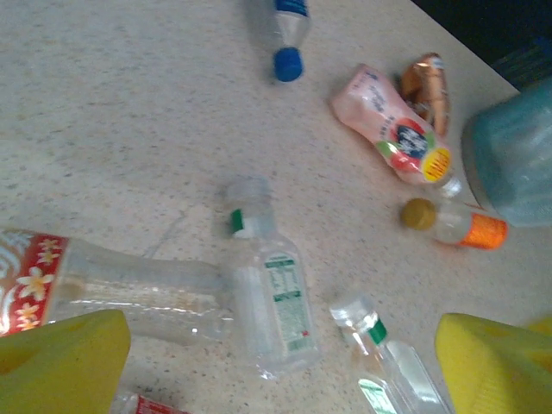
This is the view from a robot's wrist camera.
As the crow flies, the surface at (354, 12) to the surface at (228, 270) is 42.0 centimeters.
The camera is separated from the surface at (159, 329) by 23.8 centimeters.
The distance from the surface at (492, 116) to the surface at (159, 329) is 57.2 centimeters.
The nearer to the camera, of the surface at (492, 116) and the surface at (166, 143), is the surface at (166, 143).
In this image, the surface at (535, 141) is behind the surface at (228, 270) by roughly 17.6 centimeters.
